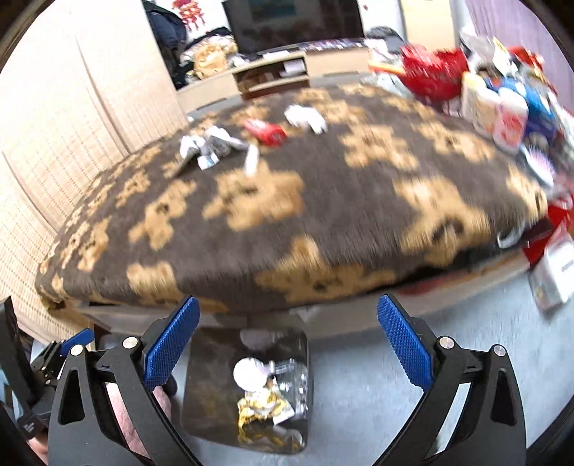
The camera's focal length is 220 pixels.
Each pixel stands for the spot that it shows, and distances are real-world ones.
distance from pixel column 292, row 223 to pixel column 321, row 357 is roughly 15.7 inches
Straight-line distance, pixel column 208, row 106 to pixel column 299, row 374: 67.0 inches.
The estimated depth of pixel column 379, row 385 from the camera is 15.0 inches.
